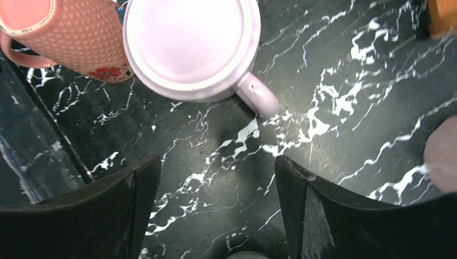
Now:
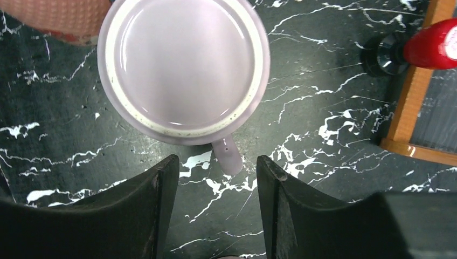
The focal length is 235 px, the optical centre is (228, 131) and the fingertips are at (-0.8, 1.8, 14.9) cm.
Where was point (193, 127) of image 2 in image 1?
[213, 74]
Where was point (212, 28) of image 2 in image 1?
out of view
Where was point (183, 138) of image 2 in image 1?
[209, 88]
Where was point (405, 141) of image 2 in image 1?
[455, 12]
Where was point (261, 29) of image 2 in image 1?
out of view
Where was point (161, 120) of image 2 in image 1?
[186, 78]
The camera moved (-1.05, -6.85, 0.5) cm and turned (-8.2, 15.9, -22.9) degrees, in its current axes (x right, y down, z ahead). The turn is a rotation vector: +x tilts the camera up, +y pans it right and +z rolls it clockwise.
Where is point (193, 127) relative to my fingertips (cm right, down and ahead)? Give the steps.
Same point in image 1: (213, 74)
Lens distortion: small
With the camera's turn undone = (213, 74) rotated by (8.2, -15.9, 22.9) degrees = (177, 19)
Parallax in y = 19 - 127 = -108 px
Pixels from centre = 19 - 131 = -112 px
Depth = (focal length * move down - pixels from centre * move ahead) / parallax = (235 * (-6.85) - (-112) * 0.5) / (-108) = (-1609.75 - (-56)) / (-108) = -1553.75 / (-108) = 14.4 cm
Right of the camera = (x - centre x) * depth / focal length = (193 - 228) * 14.4 / 235 = -2.1 cm
Down from the camera = (y - centre y) * depth / focal length = (127 - 131) * 14.4 / 235 = -0.2 cm
Offset = (right, down, depth) - fingertips = (-2.1, -0.2, 14.4) - (-0.8, 1.8, 14.9) = (-1.3, -2.0, -0.5) cm
Between the fingers? maybe
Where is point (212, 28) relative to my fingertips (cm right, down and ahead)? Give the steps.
Same point in image 1: out of view, so can't triangulate
Estimated depth ~ 13.4 cm
Right of the camera = (x - centre x) * depth / focal length = (212 - 228) * 13.4 / 235 = -0.9 cm
Down from the camera = (y - centre y) * depth / focal length = (28 - 131) * 13.4 / 235 = -5.9 cm
Offset = (right, down, depth) - fingertips = (-0.9, -5.9, 13.4) - (-0.8, 1.8, 14.9) = (-0.1, -7.7, -1.5) cm
Between the fingers? no
